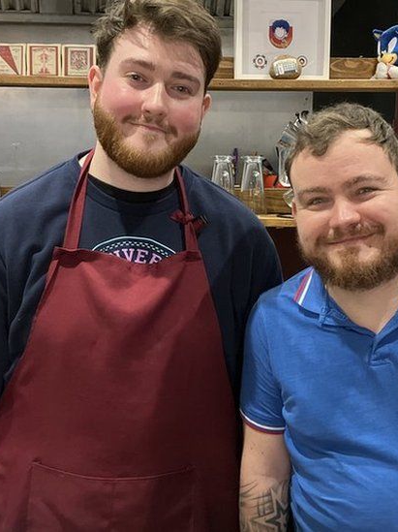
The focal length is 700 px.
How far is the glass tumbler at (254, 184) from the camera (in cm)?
272.1
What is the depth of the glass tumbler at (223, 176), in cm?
273.2
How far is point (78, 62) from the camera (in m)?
2.588
